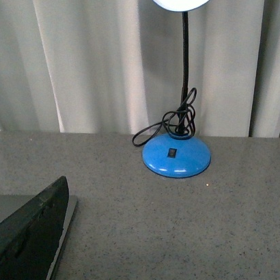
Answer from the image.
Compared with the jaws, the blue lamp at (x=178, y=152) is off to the right.
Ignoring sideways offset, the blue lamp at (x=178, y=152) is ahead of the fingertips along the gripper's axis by 13.9 inches.
